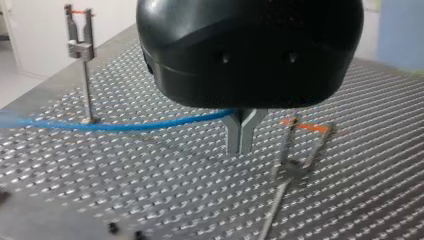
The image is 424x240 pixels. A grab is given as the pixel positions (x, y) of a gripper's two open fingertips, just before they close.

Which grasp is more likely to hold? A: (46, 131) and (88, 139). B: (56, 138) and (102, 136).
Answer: B

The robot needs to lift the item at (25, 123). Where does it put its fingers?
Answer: [[32, 138], [81, 136]]

